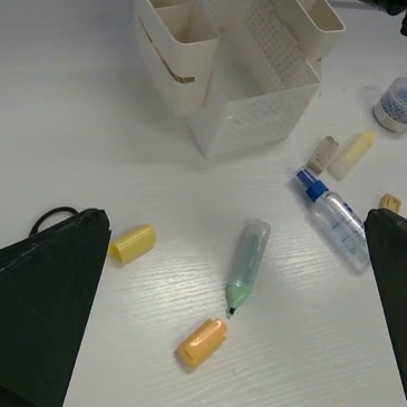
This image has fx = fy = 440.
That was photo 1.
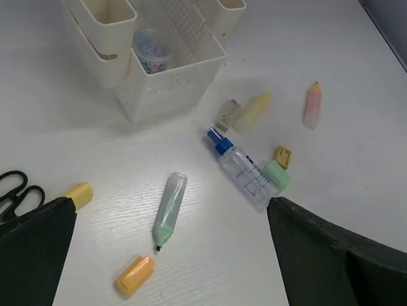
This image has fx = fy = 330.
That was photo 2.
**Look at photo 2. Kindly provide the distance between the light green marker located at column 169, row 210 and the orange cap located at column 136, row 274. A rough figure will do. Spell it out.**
Three inches.

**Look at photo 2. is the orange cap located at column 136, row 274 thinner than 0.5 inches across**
No.

